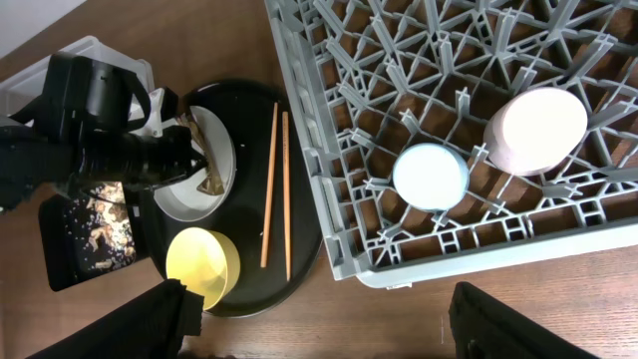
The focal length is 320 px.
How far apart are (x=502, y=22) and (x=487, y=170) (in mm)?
151

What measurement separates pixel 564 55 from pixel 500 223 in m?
0.181

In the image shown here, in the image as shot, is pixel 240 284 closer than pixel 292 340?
No

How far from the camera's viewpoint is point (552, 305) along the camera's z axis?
334mm

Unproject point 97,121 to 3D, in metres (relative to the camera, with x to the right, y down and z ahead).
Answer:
(-0.214, -0.057, 0.314)

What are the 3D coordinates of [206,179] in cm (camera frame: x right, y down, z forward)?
(-17.0, 0.2, 50.5)

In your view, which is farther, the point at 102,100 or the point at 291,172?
the point at 291,172

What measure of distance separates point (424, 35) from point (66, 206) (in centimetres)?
76.6

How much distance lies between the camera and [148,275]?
58.5 cm

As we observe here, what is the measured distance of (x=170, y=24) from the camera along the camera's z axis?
23.01 inches

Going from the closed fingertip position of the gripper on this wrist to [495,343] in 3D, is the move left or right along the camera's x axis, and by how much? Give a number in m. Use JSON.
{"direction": "right", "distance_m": 0.041}

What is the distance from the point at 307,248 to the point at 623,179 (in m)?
0.343

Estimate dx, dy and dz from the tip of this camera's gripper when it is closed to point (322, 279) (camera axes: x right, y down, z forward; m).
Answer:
(0.009, 0.103, 0.347)

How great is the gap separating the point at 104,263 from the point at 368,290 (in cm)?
52.8

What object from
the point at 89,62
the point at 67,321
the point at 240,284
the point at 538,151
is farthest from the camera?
the point at 67,321

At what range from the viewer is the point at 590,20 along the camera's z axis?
32.2 cm

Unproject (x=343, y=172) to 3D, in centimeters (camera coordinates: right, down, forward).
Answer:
(3.5, -0.9, 41.9)

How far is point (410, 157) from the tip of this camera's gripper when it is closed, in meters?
0.219

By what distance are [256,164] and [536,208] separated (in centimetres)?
35.9

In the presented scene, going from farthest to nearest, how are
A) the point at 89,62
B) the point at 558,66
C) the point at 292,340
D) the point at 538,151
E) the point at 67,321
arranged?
the point at 67,321
the point at 292,340
the point at 558,66
the point at 89,62
the point at 538,151

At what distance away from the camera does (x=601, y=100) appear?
1.029ft

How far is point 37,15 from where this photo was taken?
716mm

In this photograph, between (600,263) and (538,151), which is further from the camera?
(600,263)

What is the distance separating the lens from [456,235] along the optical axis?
1.176 ft

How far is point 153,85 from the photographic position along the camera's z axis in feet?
1.952

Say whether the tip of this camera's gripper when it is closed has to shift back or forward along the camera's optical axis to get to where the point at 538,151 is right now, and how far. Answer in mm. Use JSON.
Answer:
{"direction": "forward", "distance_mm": 162}

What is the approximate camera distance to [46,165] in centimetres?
27.7
